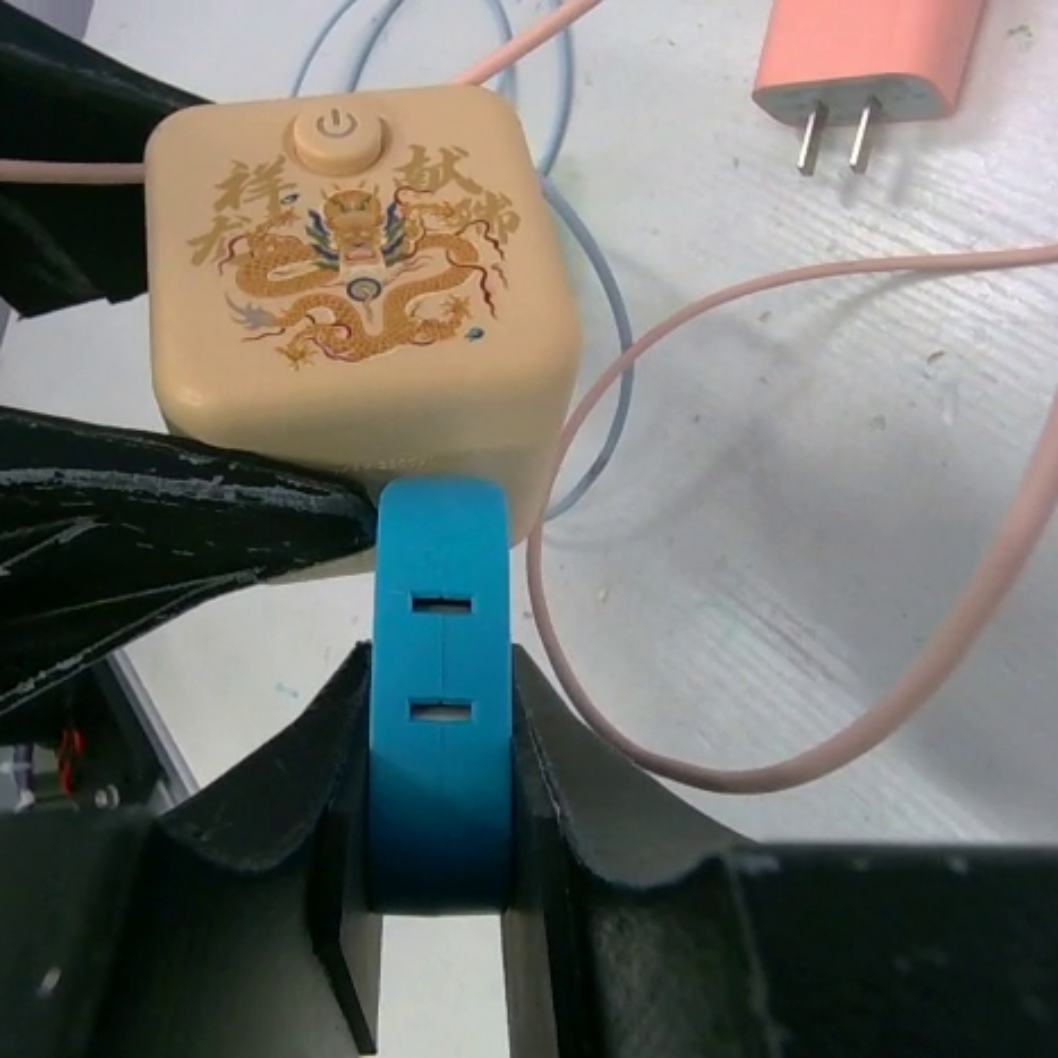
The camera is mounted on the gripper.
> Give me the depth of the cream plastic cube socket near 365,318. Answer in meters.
0.112
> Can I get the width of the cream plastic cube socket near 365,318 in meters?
0.054
